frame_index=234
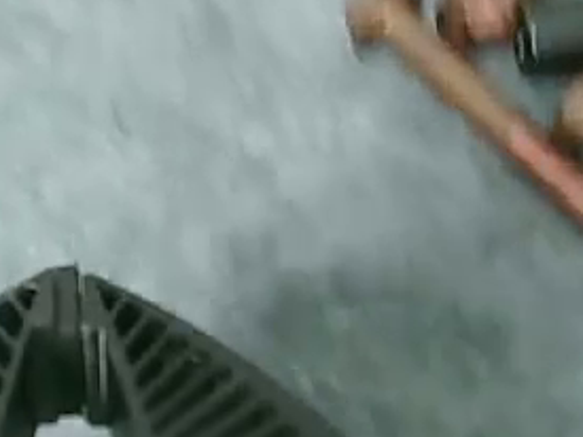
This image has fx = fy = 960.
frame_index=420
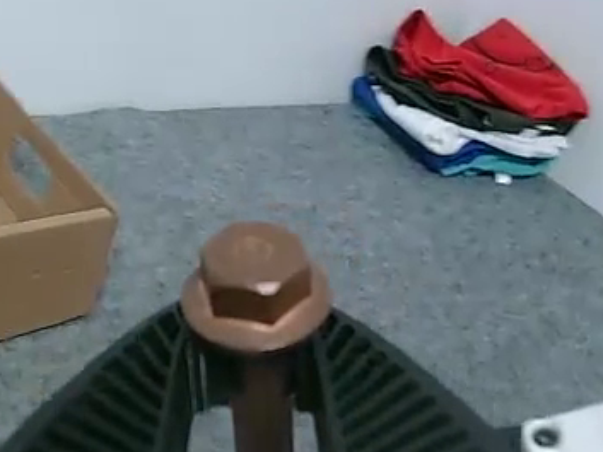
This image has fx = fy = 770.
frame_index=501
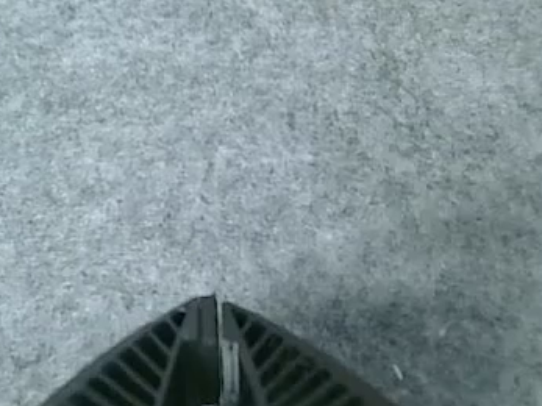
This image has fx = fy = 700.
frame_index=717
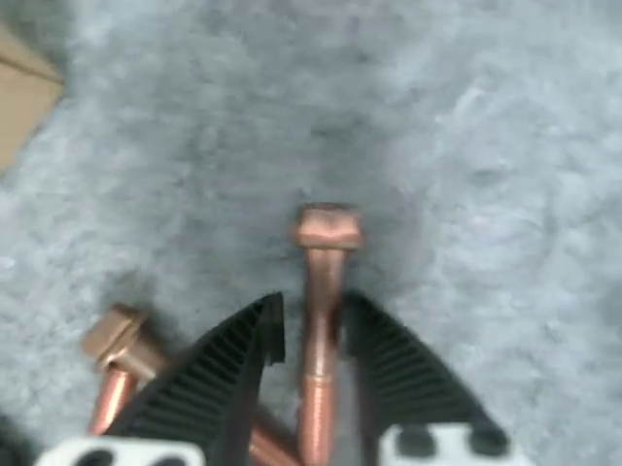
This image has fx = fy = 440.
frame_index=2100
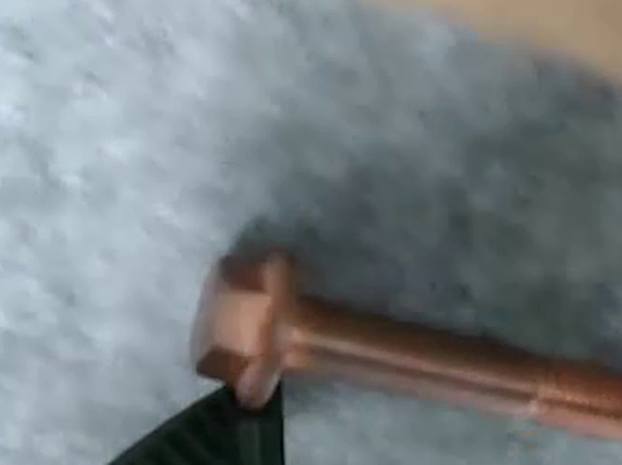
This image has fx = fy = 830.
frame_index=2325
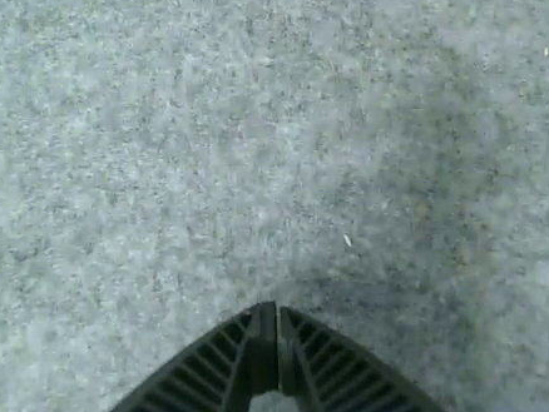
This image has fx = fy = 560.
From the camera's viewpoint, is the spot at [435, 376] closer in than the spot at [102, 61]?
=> yes
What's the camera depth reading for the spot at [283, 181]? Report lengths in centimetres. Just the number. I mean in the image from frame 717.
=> 12.2
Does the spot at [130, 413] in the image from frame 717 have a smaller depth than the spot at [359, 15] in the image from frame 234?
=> yes
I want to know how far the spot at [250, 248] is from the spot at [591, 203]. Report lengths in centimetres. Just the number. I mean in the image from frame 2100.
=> 4.5
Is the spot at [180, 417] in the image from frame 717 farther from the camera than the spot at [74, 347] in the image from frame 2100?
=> no
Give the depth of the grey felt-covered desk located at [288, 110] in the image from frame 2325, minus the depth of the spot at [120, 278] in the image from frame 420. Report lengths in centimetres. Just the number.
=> -26.3
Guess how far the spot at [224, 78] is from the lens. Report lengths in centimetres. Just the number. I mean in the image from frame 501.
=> 21.8
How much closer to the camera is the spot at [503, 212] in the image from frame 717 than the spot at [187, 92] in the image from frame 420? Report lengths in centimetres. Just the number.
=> 52.3
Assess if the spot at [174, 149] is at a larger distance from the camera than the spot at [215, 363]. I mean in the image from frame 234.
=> yes
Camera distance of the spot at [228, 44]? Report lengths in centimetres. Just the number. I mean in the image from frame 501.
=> 22.4
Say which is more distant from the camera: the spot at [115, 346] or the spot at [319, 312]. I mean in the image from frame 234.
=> spot at [319, 312]
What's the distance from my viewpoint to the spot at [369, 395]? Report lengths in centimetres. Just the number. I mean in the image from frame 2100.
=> 12.1
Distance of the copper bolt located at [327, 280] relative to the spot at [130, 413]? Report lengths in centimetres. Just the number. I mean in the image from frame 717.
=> 5.2
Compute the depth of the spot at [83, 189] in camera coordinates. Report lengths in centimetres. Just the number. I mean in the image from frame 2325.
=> 17.3
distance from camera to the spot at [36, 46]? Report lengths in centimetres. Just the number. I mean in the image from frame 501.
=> 22.5
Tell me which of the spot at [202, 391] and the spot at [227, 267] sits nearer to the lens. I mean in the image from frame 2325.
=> spot at [202, 391]
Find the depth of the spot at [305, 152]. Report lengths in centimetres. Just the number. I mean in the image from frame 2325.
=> 17.4
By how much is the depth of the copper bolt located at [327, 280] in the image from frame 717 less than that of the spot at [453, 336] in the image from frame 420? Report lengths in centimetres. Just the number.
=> 38.8
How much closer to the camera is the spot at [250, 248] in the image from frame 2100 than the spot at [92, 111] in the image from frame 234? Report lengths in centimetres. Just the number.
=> 12.8
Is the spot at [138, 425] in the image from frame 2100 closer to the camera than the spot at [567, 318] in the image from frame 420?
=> yes
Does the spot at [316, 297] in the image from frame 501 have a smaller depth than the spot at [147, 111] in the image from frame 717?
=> no
